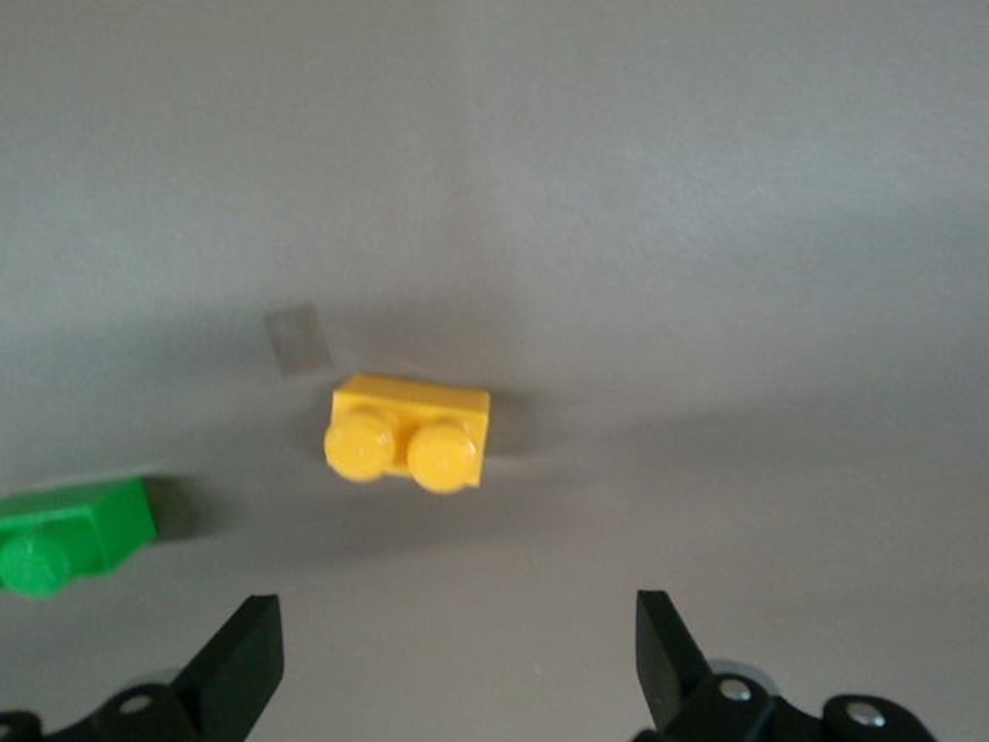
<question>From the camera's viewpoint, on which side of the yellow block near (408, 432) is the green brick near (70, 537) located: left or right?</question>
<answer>Left.</answer>
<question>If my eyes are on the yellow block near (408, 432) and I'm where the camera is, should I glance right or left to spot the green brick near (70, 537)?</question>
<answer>Left.</answer>
